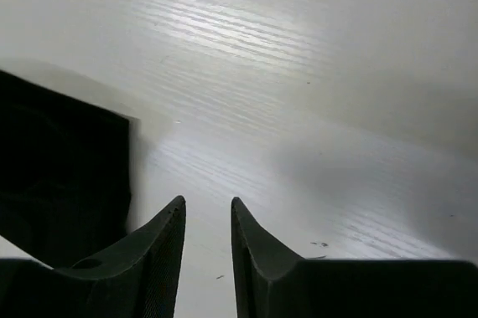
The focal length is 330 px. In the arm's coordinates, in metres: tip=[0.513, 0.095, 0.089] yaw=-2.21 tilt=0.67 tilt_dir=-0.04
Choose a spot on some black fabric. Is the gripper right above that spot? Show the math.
Black fabric: at (37, 158)
Spot straight below the gripper: (256, 158)
Gap right in the image ≈ -0.195 m
Gap up in the image ≈ -0.025 m
Image right, in the arm's axes = (cos(yaw), sin(yaw)) = (cos(-2.21), sin(-2.21)) = (-0.597, -0.803)
Image up, in the arm's axes = (-sin(yaw), cos(yaw)) = (0.803, -0.597)
Move = gap right × image right + gap up × image up = -0.195 × (-0.597, -0.803) + (-0.025) × (0.803, -0.597) = (0.096, 0.172) m
Goal = tip + move = (0.513, 0.095) + (0.096, 0.172) = (0.609, 0.267) m
Length of the move = √(0.096² + 0.172²) = 0.197 m
Lined up (within 0.02 m)? 0.197 ≥ 0.02, so no
